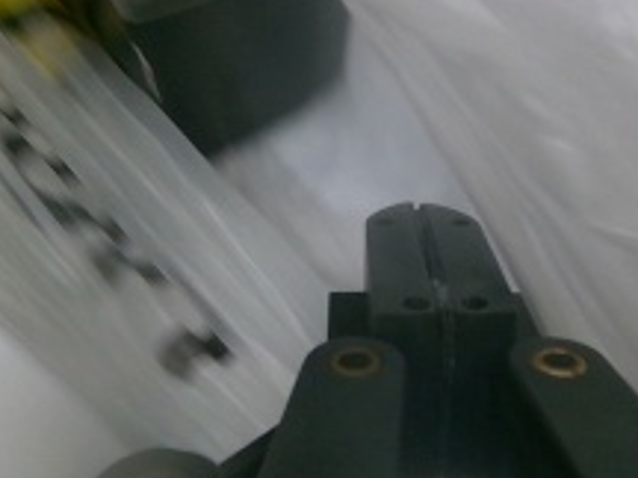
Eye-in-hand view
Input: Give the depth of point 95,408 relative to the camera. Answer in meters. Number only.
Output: 0.110
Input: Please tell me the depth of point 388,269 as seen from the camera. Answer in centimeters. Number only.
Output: 8.9
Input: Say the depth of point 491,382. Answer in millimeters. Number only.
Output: 80
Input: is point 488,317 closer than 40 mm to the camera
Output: No.
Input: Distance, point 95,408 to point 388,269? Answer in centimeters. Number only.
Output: 5.6
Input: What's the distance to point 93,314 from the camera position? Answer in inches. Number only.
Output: 4.6
